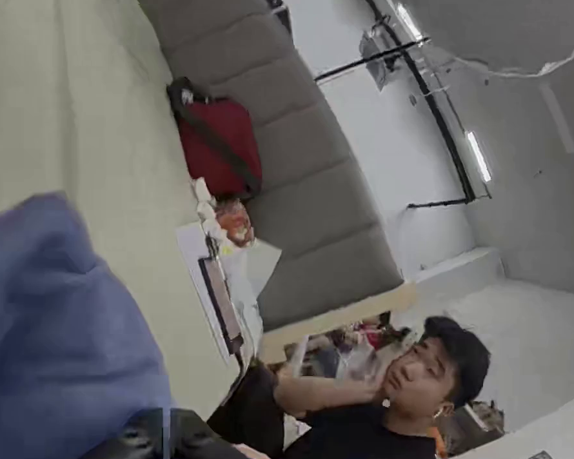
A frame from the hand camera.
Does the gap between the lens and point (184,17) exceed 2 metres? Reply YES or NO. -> NO
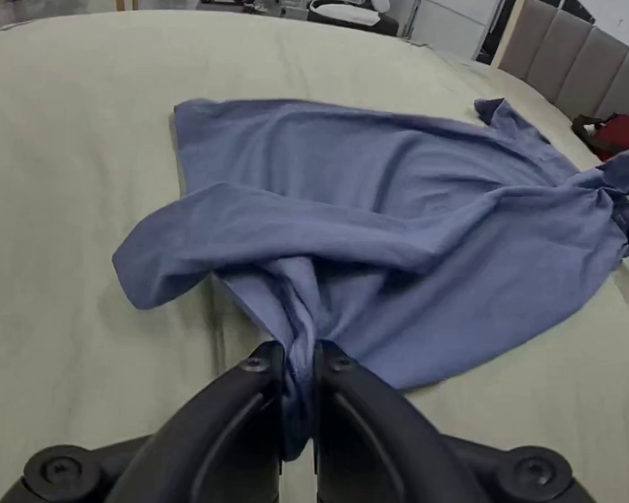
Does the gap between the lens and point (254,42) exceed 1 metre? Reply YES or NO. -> NO
